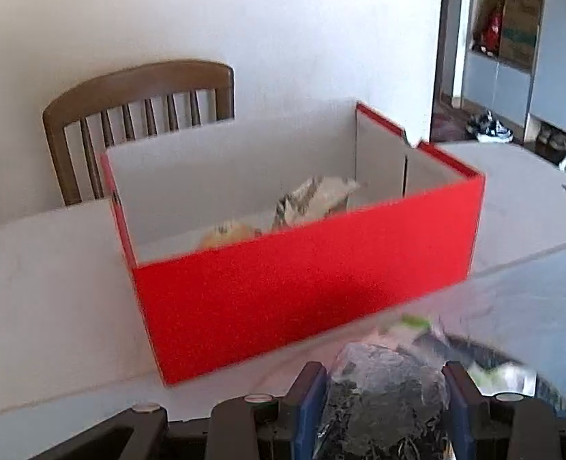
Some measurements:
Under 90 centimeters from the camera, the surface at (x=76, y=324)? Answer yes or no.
Yes
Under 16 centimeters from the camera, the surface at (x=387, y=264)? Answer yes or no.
No
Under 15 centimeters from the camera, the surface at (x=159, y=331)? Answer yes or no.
No
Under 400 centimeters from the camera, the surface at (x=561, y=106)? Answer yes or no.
Yes
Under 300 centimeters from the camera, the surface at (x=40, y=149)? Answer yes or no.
Yes
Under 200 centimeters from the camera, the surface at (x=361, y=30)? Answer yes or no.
Yes
